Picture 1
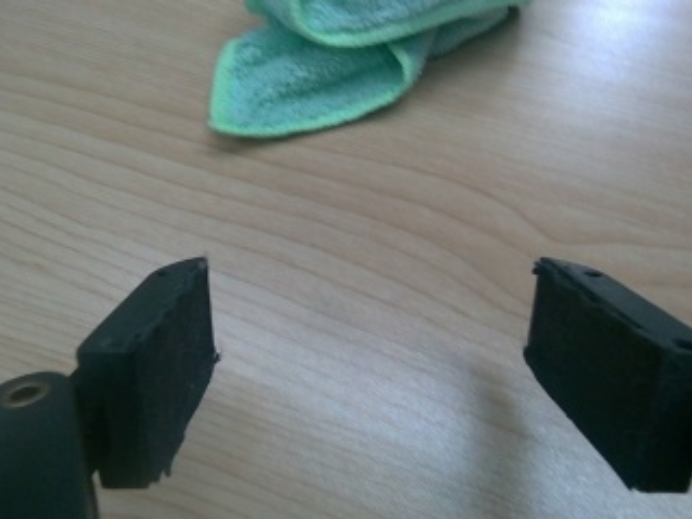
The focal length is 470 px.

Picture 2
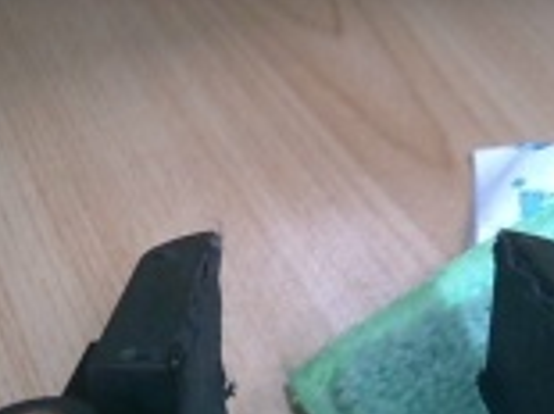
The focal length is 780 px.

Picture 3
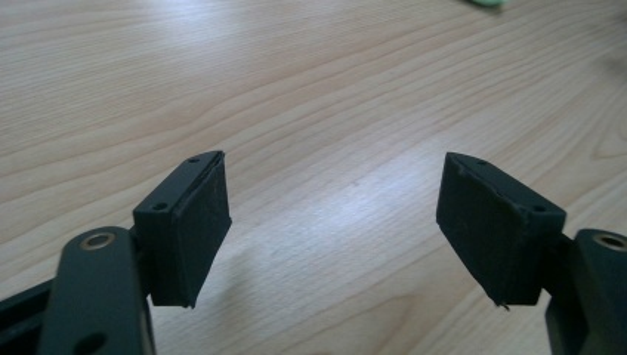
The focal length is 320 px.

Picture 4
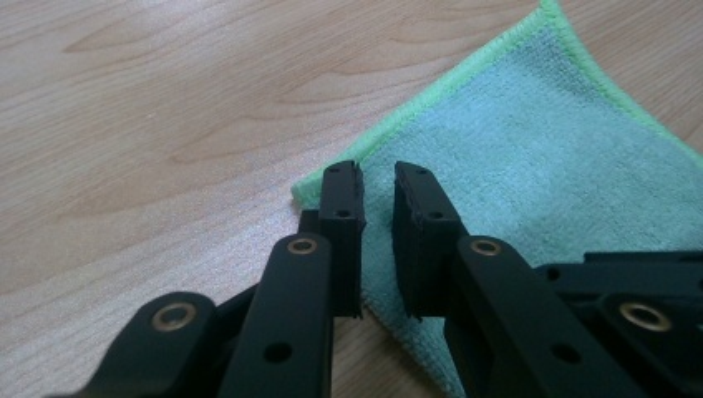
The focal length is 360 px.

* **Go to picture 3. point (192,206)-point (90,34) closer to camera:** point (192,206)
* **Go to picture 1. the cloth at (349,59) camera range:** 17.0 cm
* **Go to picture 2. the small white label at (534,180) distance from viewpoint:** 13.9 cm
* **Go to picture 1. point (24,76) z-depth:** 19.4 cm
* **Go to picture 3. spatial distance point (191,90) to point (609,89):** 26.4 cm
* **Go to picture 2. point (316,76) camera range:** 15.6 cm
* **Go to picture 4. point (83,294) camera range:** 9.6 cm
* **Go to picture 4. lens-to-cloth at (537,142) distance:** 11.9 cm
